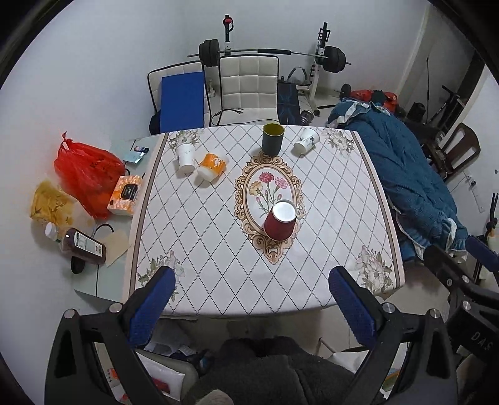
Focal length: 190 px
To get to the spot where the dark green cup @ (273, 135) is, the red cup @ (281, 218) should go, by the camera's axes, 0 cm left, 25 cm up and 13 cm forward.
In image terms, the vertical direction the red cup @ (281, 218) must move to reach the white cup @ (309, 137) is up.
